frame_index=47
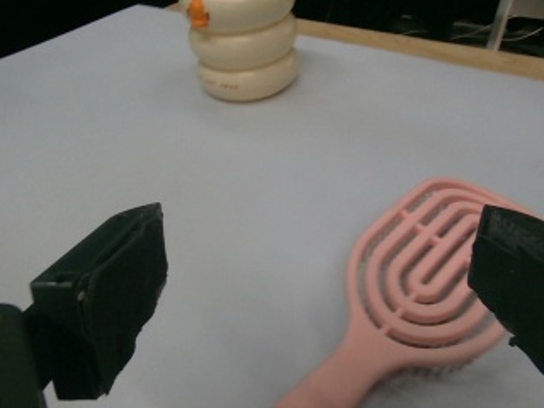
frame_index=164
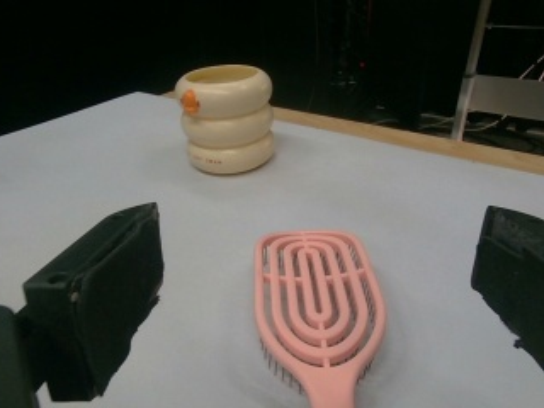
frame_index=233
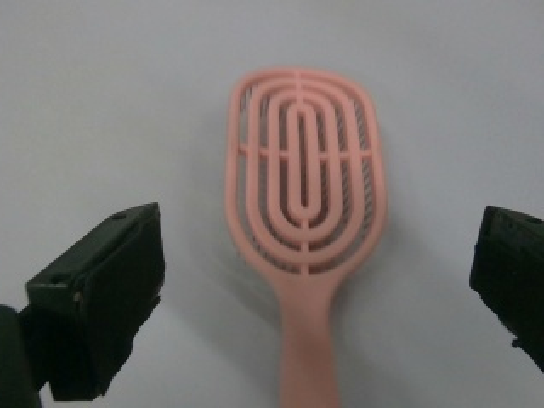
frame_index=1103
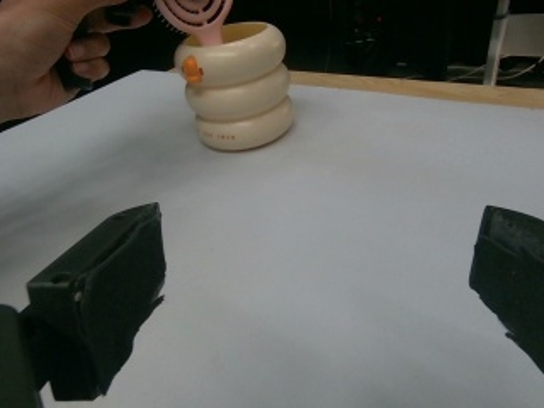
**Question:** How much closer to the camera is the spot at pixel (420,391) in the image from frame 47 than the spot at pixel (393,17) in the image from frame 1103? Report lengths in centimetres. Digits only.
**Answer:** 168.2

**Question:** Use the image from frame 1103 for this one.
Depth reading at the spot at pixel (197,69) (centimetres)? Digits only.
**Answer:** 30.8

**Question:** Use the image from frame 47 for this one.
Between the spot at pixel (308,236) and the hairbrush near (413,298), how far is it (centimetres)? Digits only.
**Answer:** 8.3

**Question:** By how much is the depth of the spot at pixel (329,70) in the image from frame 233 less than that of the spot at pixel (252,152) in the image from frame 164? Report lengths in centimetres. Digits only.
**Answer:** 16.5

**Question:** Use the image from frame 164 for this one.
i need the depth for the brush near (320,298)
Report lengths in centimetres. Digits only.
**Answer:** 21.1

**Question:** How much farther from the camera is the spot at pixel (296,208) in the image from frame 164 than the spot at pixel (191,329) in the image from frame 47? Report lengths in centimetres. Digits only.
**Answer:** 15.1

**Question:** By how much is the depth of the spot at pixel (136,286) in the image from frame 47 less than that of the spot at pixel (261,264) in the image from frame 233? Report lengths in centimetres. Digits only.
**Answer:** 8.1

